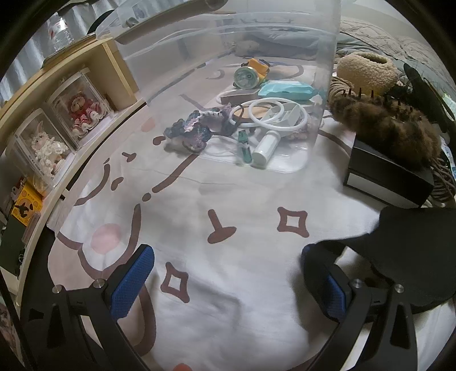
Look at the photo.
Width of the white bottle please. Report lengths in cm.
2.0 centimeters

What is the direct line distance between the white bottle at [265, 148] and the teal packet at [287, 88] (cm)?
14.8 centimeters

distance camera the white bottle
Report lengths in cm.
18.9 centimeters

